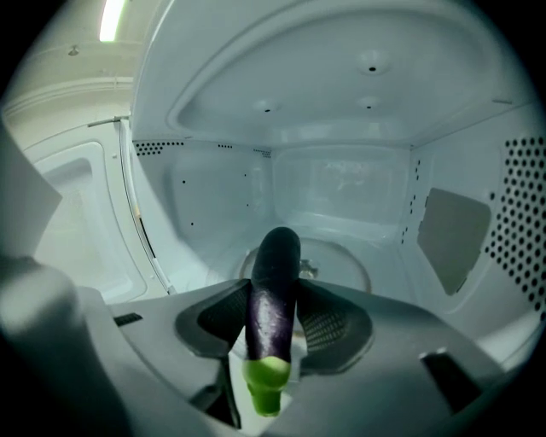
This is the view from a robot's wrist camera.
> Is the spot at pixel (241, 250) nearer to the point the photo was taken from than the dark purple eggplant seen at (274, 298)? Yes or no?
No
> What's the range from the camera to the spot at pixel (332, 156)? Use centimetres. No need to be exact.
Around 23 centimetres
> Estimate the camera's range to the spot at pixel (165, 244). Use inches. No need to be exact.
Around 5 inches
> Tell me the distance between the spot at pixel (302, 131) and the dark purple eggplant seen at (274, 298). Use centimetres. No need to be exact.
Around 23 centimetres
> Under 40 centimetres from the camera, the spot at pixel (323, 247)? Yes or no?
Yes
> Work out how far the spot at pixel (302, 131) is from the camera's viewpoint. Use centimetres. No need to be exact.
Around 18 centimetres
